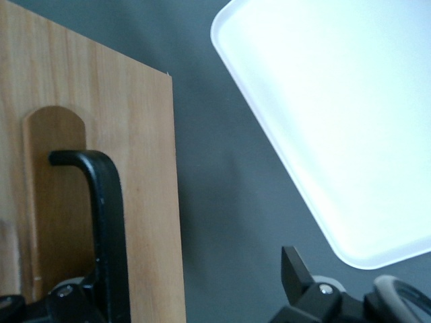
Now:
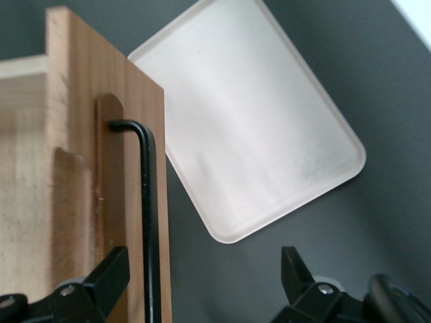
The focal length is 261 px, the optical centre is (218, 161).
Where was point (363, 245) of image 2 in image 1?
out of view
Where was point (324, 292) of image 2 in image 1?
on the gripper
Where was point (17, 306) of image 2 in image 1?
on the gripper
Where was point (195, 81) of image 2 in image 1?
[315, 36]
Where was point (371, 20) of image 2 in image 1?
out of view
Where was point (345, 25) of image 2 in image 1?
out of view
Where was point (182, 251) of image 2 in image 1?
hidden
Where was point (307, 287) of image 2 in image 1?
on the gripper
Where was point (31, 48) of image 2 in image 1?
[99, 15]
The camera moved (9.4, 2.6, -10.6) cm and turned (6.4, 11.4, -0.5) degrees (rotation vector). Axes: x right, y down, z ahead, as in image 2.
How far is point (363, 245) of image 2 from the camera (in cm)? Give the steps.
Same point in image 1: out of view, so can't triangulate
Estimated depth ≈ 38.5 cm
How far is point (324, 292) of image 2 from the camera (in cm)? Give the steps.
Same point in image 1: it moves with the camera, so can't triangulate
Estimated depth ≈ 9.3 cm
